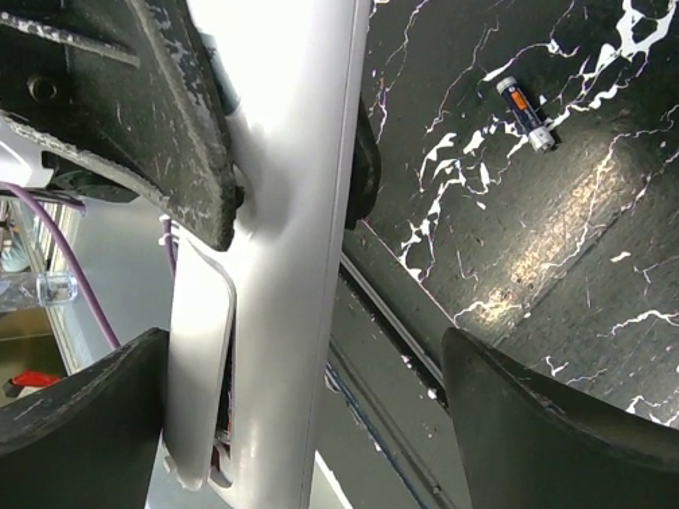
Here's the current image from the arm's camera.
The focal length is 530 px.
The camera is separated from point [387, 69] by 34.7 cm.
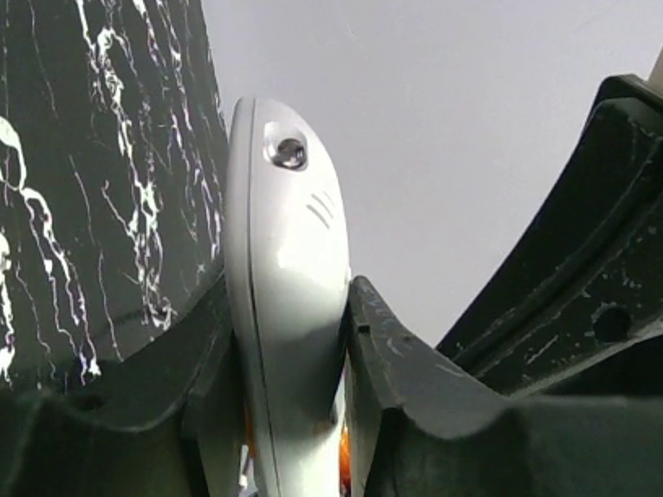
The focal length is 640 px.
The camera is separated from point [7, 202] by 28.6 cm.
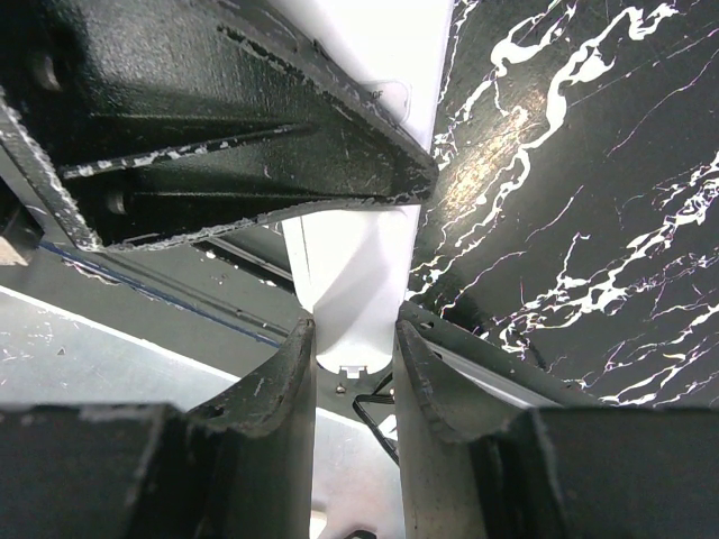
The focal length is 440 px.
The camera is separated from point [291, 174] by 10.3 cm.
